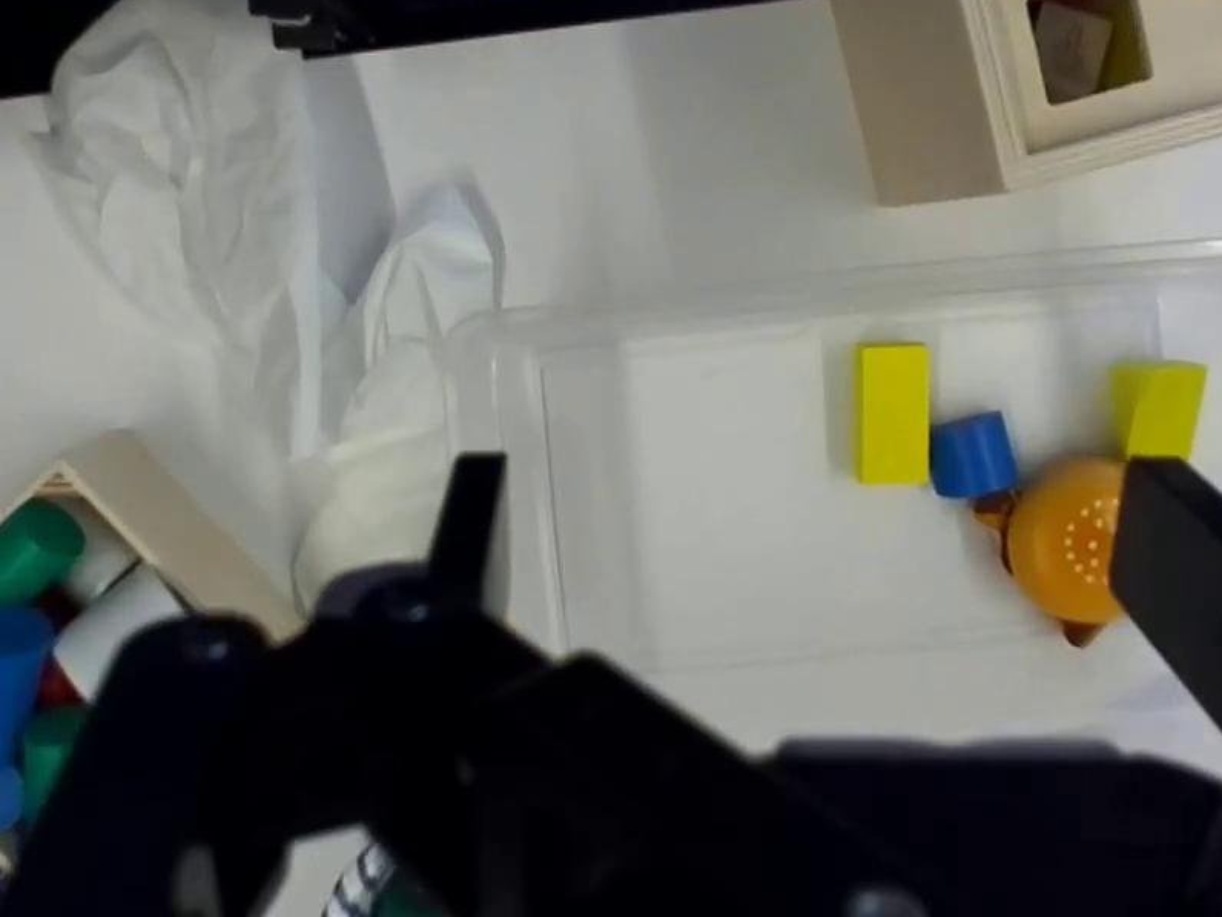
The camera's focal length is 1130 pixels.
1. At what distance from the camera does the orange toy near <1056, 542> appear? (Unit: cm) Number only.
46.7
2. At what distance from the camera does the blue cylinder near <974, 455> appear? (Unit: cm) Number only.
47.4
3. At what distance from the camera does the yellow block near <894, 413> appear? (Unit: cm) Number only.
48.1
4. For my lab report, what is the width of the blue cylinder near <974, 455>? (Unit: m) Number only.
0.034
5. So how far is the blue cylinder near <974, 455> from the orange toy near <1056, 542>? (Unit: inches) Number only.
1.9
